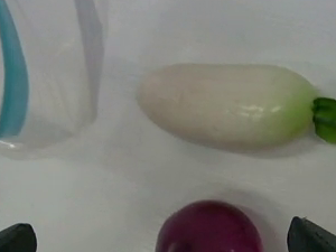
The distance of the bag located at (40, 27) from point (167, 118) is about one hundred eighty-nine millimetres.
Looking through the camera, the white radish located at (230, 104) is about two hundred eighty-three millimetres away.
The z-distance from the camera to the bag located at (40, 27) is four hundred twenty-eight millimetres.
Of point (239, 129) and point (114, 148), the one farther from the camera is point (114, 148).
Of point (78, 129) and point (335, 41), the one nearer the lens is point (335, 41).
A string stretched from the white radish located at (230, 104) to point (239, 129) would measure seventeen millimetres.
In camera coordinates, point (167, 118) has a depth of three hundred nine millimetres.
